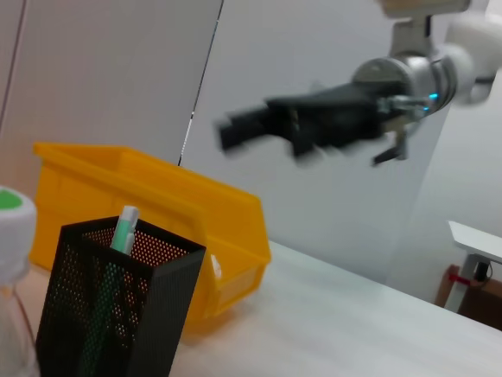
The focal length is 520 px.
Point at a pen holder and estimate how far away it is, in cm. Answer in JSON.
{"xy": [116, 306], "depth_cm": 33.0}
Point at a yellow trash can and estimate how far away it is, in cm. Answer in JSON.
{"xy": [87, 183], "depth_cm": 48.7}
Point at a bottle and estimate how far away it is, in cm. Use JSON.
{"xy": [20, 376], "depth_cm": 15.0}
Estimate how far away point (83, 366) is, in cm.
34.3
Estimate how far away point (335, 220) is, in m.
0.888
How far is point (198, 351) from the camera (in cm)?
46.4
